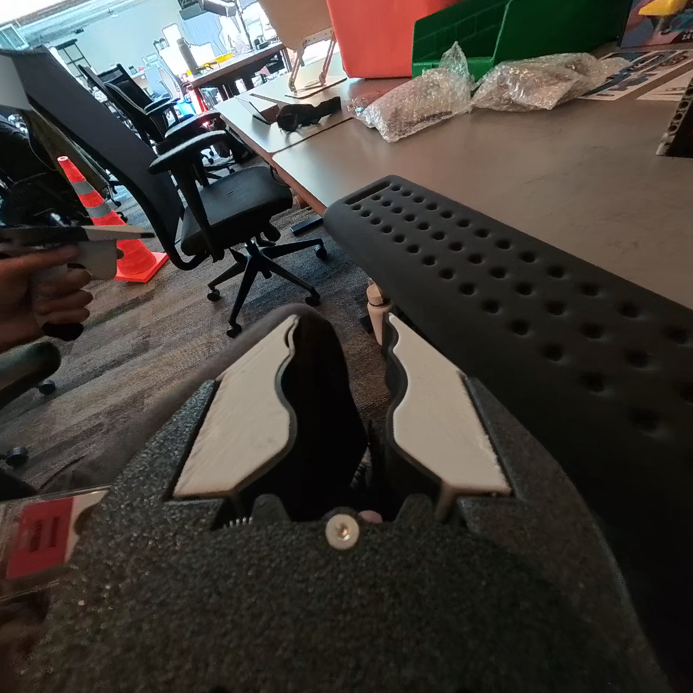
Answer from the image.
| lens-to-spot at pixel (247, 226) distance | 1055 mm |
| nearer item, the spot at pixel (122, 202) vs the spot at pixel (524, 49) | the spot at pixel (524, 49) |
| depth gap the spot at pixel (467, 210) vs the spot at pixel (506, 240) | 36 mm |
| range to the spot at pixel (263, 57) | 2108 mm |
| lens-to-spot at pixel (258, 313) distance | 1423 mm |
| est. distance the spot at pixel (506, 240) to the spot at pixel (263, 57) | 2863 mm |
